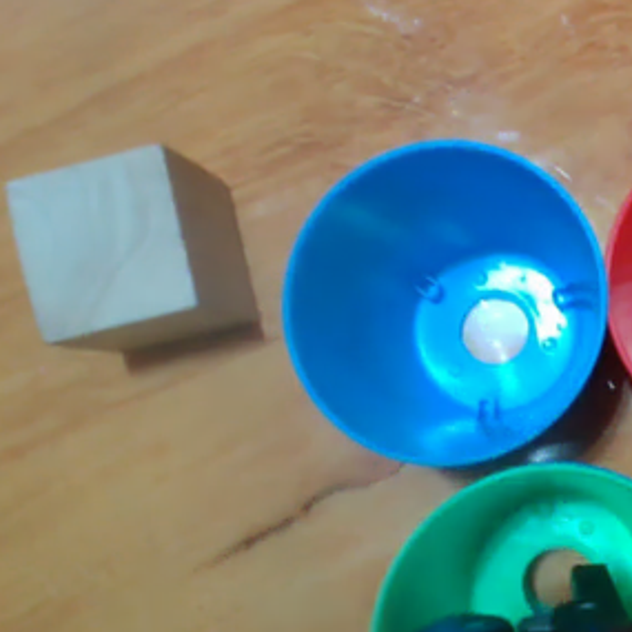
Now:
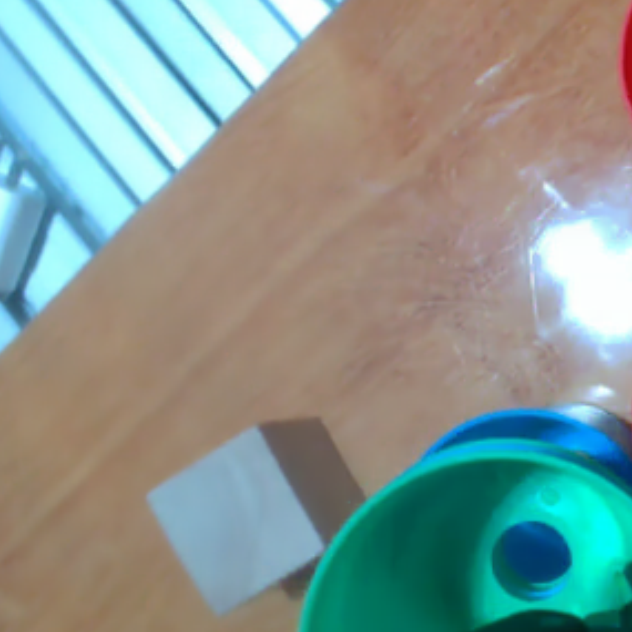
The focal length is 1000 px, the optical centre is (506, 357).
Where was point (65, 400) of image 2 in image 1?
out of view
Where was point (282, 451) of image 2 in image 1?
[180, 186]
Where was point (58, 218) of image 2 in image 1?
out of view
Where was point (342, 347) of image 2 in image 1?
[282, 118]
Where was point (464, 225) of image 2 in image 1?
[460, 29]
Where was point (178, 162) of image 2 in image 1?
out of view
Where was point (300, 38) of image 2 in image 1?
out of view
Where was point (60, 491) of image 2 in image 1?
out of view
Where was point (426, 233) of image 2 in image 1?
[416, 25]
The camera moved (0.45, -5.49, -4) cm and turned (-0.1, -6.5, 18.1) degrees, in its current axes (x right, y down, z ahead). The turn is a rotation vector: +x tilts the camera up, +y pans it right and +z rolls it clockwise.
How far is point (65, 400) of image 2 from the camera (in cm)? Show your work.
Same point in image 1: out of view, so can't triangulate
Depth ~ 40.6 cm
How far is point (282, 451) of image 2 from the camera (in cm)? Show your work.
Same point in image 1: (180, 186)
Lens distortion: small
With the camera's turn undone = (180, 186) rotated by (0.1, 6.5, -18.1) degrees = (264, 279)
Shift in y = 279 - 451 = -172 px
Pixels from centre = 279 - 357 = -78 px
Depth = (focal length * move down - pixels from centre * move ahead) / shift = (1000 * (-5.49) - (-78) * (-4)) / (-172) = (-5490 - 312) / (-172) = -5802 / (-172) = 33.7 cm
